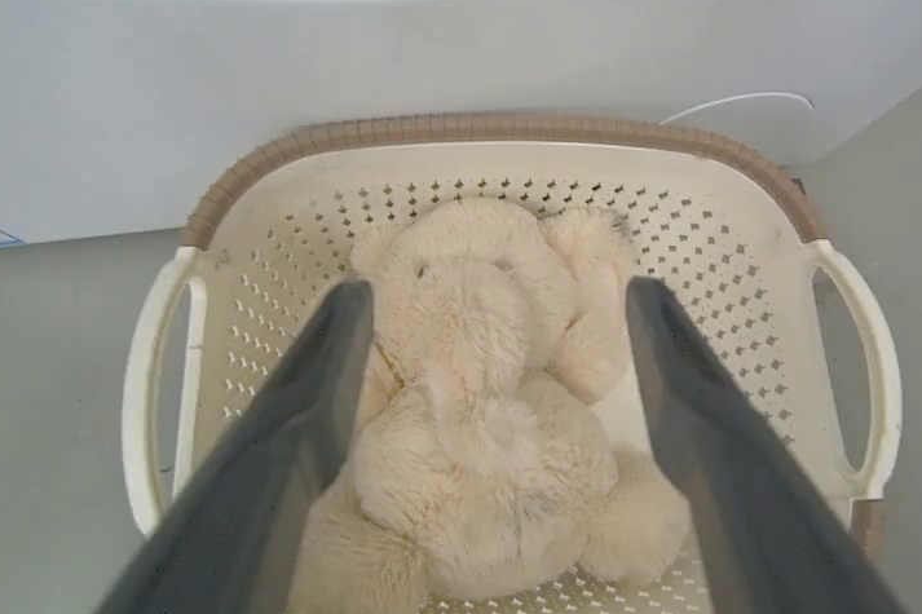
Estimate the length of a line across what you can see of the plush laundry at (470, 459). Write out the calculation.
True span ~ 19.7 cm
Edges: (427, 207), (495, 597)
Apparent span = sqrt((495 - 427)**2 + (597 - 207)**2) = 396 px
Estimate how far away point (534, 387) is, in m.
0.317
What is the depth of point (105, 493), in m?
0.370
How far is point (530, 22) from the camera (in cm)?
24.3
